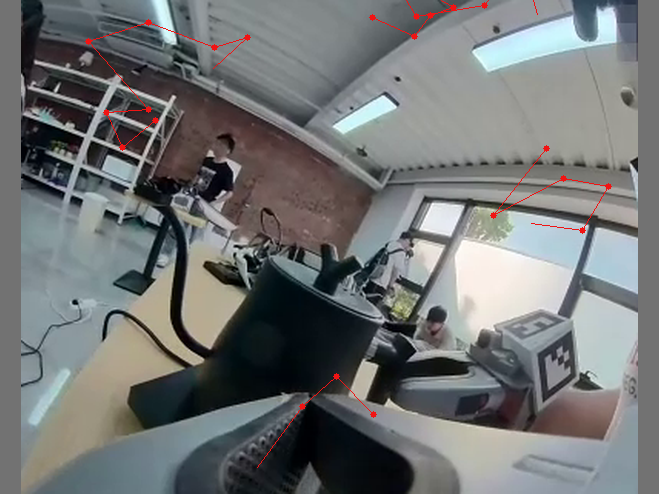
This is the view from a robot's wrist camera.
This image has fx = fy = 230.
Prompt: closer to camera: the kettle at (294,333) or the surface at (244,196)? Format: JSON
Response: {"answer": "kettle at (294,333)"}

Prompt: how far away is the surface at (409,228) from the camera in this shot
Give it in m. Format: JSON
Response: {"answer_m": 4.05}

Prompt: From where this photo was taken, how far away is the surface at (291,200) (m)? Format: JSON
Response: {"answer_m": 4.18}

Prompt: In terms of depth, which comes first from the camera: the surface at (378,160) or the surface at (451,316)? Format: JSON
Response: {"answer": "surface at (451,316)"}

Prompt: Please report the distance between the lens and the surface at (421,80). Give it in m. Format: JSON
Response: {"answer_m": 2.07}

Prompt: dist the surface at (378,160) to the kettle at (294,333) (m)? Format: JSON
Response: {"answer_m": 4.72}

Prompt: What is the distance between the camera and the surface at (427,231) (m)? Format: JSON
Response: {"answer_m": 3.75}

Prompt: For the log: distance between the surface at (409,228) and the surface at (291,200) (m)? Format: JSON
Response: {"answer_m": 2.15}

